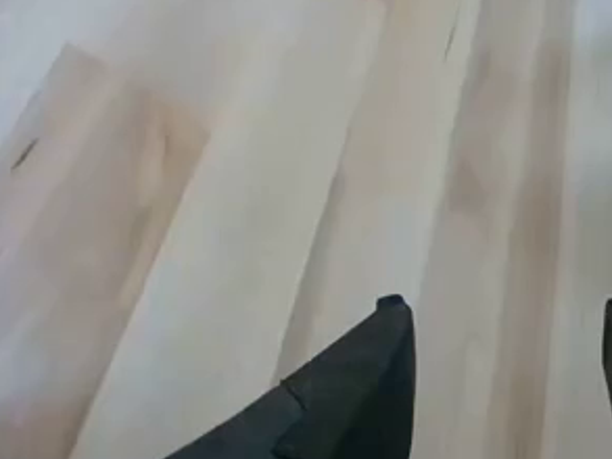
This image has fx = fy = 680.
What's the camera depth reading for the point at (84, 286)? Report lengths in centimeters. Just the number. 18.0
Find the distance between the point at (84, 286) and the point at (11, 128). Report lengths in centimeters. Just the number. 4.2
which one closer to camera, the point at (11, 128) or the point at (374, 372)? point at (374, 372)
